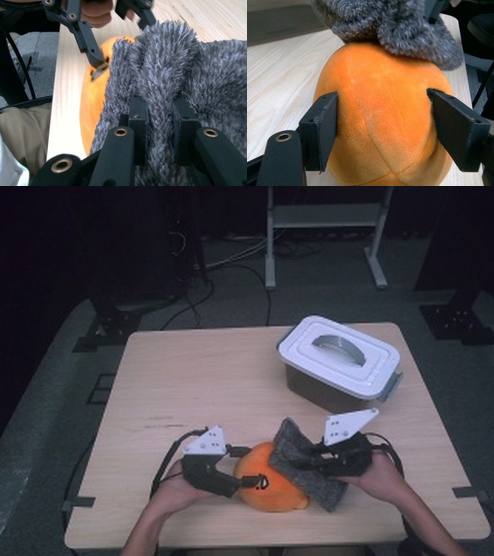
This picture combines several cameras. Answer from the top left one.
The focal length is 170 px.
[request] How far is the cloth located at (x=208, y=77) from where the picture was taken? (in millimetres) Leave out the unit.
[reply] 87
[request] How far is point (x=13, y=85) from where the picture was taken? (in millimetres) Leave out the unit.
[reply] 473
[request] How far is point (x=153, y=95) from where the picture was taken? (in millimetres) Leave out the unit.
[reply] 83
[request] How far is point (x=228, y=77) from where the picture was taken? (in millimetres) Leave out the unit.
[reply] 84
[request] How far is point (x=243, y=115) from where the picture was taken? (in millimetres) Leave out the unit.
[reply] 87
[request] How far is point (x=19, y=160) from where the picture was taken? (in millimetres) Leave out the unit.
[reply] 298
